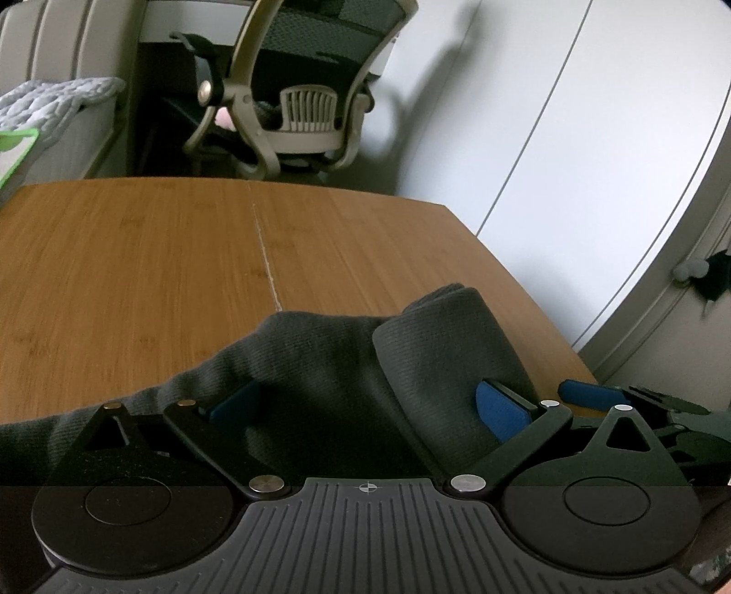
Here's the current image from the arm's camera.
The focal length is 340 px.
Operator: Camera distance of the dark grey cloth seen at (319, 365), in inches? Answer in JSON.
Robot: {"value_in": 6.2}
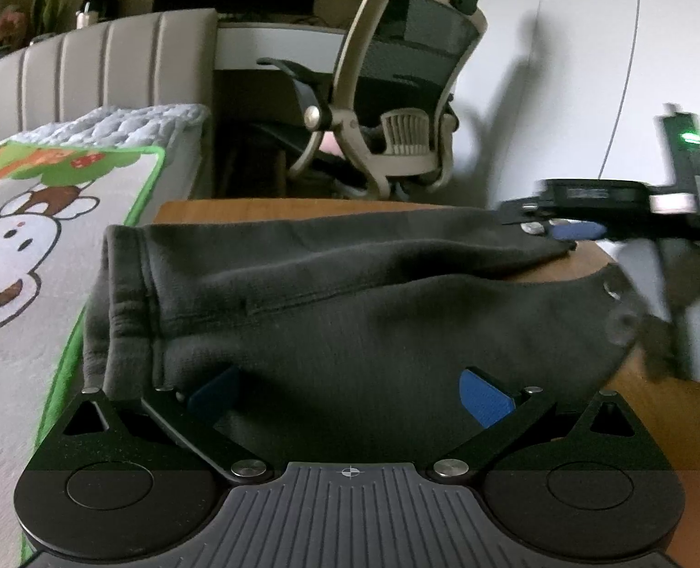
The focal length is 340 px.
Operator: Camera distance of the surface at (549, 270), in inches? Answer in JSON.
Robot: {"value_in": 11.0}
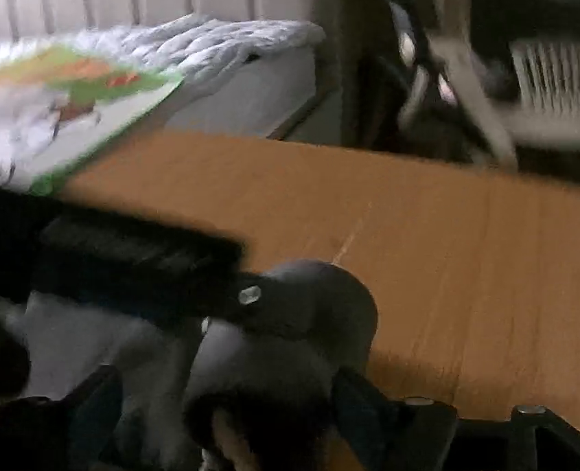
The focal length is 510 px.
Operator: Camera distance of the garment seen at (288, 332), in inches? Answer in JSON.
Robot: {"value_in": 5.9}
